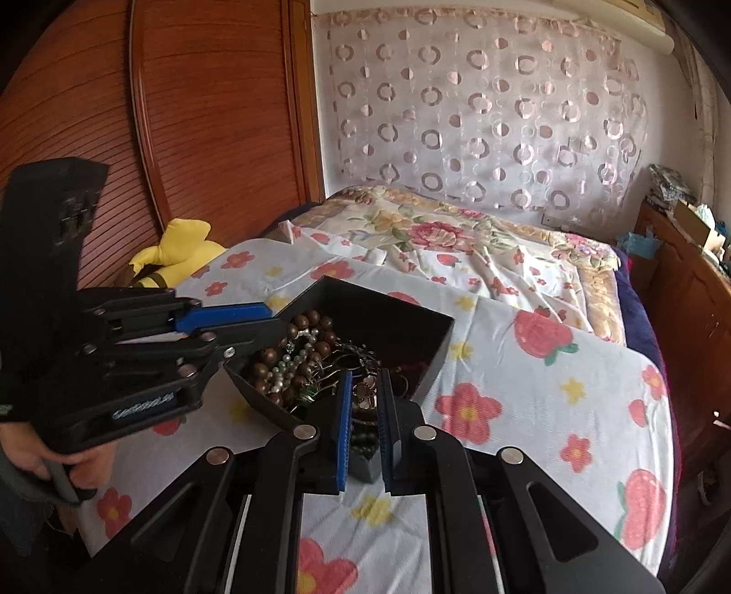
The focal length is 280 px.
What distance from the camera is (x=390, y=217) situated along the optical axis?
1120 mm

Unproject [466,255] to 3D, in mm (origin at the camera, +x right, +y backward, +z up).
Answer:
(345, -900, 179)

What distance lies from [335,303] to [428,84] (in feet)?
6.308

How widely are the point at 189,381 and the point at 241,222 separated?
105.5 cm

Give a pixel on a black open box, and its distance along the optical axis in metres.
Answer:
(392, 315), 0.235 metres

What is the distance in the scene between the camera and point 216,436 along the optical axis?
19.6 cm

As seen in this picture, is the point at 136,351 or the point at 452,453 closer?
the point at 452,453

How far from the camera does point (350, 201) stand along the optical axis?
4.016 feet

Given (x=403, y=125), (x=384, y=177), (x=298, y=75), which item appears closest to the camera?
(x=298, y=75)

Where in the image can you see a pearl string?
(286, 365)

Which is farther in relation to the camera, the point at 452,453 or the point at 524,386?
the point at 524,386

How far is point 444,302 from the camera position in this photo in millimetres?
312

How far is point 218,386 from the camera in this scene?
0.237 metres

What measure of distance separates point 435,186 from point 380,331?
192.6 cm

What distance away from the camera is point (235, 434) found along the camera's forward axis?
19.9 cm

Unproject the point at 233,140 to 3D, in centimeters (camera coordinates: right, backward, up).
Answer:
(-47.6, -81.3, 61.2)

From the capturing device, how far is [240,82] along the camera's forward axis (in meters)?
0.708

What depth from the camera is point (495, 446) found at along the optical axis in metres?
0.182

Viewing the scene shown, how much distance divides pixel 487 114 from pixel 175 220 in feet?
5.983
